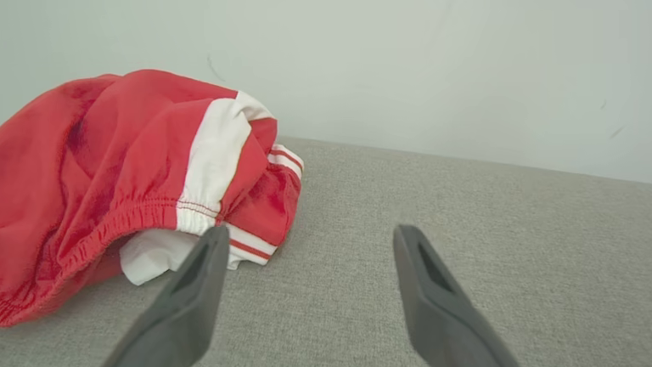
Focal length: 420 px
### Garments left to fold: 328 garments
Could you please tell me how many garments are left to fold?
328 garments

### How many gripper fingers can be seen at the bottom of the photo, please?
Two gripper fingers.

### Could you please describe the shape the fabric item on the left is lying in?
It is lying in a crumpled, irregular heap.

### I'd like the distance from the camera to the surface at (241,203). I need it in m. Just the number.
0.244

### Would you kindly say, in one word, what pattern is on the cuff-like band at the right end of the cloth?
Stripes

